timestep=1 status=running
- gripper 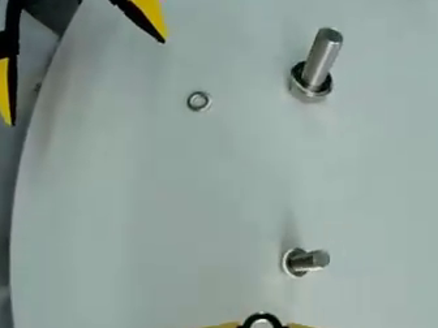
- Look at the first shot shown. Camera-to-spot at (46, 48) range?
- 26.1 cm.
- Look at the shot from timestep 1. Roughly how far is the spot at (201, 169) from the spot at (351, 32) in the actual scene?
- 23.2 cm.
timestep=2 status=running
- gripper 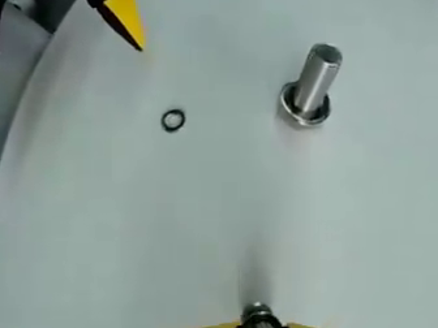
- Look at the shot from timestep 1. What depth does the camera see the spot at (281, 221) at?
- 18.5 cm.
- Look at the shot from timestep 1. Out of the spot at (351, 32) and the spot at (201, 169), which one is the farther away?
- The spot at (351, 32).
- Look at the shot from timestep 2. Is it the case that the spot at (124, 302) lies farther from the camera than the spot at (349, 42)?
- Nope.
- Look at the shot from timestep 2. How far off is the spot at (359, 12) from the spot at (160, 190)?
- 28.4 cm.
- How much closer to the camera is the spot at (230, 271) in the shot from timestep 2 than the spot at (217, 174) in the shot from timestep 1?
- 3.8 cm.
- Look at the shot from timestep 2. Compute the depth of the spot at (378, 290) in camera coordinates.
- 15.0 cm.
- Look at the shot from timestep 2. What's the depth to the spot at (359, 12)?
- 25.4 cm.
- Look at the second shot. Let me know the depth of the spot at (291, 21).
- 24.2 cm.
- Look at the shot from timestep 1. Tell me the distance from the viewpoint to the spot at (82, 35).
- 27.0 cm.
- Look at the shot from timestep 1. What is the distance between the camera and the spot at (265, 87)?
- 22.9 cm.
